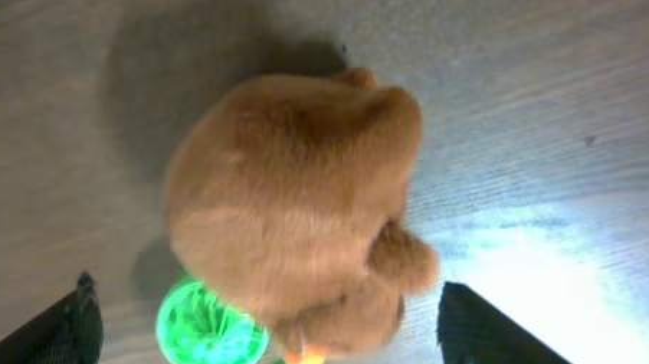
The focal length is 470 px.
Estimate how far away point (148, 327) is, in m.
0.238
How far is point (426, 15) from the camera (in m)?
0.210
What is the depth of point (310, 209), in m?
0.147
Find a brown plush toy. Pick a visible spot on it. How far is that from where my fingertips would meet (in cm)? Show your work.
Where the fingertips would meet: at (256, 312), depth: about 9.5 cm
Brown plush toy: at (292, 164), depth: about 14.8 cm
Ahead = object depth - fingertip depth = 14.8 - 9.5 = 5.3 cm
Right of the fingertips: about 1.1 cm
Down from the fingertips: about -2.7 cm
Total distance = sqrt(ahead^2 + right^2 + down^2) = sqrt(5.3^2 + 1.1^2 + (-2.7)^2) = 6.0 cm
